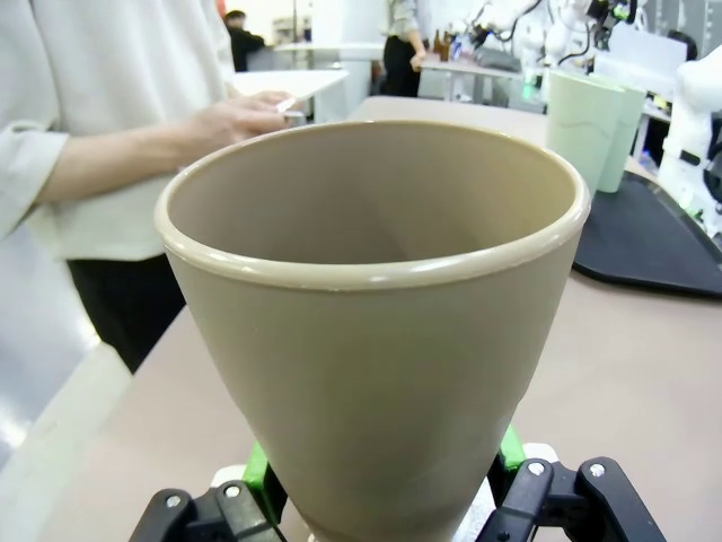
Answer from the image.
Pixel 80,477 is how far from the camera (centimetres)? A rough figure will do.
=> Depth: 17 cm.
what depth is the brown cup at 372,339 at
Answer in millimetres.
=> About 54 mm.
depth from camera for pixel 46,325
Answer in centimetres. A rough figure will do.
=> I'd say 149 cm.
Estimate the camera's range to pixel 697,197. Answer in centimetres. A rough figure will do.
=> About 72 cm.
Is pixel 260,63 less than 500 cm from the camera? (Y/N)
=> Y
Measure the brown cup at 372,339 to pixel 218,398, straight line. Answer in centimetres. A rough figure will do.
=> Approximately 21 cm.
